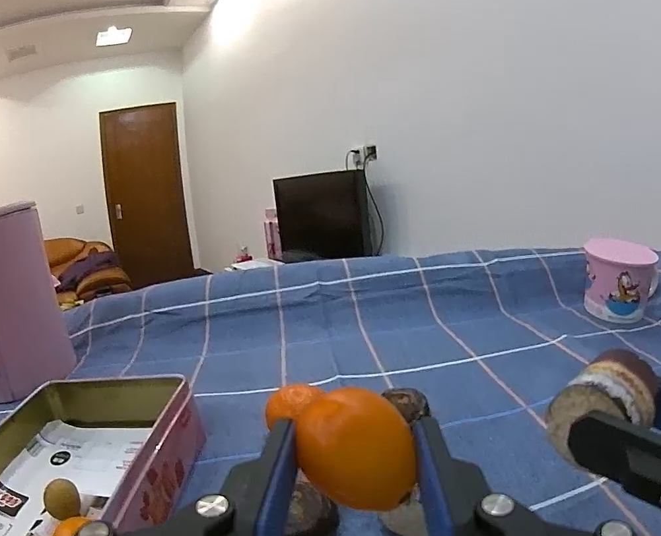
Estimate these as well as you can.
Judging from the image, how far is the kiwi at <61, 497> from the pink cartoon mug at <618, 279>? 55.8 centimetres
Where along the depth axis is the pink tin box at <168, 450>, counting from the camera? 20.8 centimetres
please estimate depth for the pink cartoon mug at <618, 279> 38.4 centimetres
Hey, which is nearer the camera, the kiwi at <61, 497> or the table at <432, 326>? the kiwi
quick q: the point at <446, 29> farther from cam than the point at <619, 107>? yep
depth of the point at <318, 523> 16.2 centimetres
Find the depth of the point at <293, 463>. 10.2 centimetres
